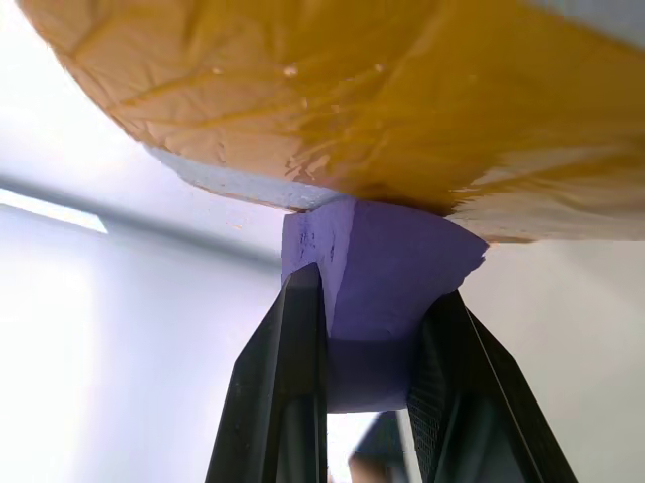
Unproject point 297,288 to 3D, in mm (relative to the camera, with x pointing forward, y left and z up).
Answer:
(73, 5, -8)

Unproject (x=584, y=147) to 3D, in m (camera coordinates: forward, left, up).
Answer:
(0.049, -0.033, 0.012)

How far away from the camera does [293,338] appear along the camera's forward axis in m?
0.063

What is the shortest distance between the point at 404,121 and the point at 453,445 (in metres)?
0.052

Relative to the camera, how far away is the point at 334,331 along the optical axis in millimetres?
69

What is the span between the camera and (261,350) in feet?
0.210

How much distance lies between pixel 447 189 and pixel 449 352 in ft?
0.088

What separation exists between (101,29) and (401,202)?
0.152ft

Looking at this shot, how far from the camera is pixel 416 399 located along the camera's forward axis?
0.245ft

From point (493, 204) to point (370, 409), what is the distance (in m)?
0.046

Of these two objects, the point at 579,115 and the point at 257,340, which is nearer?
the point at 579,115

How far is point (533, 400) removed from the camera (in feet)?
0.200

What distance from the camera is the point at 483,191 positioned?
2.27 inches

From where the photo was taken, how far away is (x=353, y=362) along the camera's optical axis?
0.072 m

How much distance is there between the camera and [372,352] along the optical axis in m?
0.072

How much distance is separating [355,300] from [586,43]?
4.5cm

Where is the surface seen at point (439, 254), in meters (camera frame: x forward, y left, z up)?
(0.066, -0.019, -0.002)

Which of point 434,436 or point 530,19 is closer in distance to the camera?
point 530,19

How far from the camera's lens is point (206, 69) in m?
0.047
